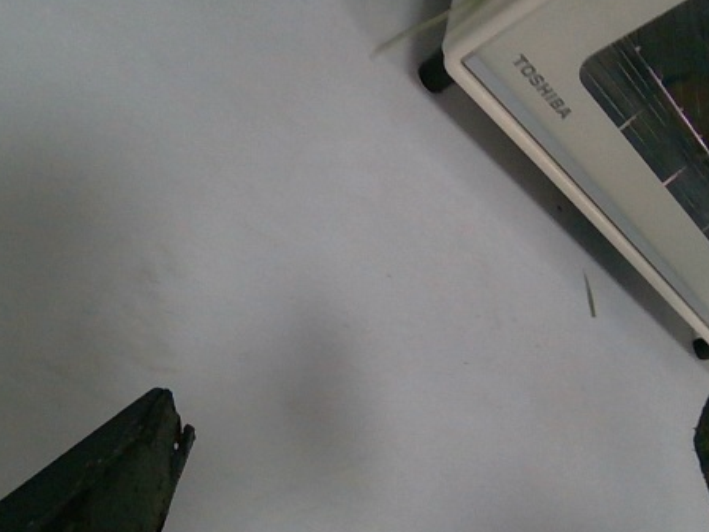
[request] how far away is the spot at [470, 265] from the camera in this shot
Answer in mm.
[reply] 299 millimetres.
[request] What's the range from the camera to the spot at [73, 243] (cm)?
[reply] 16.8 centimetres.
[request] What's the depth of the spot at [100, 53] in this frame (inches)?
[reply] 7.6 inches.
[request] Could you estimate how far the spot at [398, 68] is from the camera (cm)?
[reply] 30.9 centimetres.
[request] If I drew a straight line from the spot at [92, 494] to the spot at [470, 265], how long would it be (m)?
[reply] 0.243 metres.
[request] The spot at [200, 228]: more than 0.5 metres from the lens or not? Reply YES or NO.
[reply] NO.
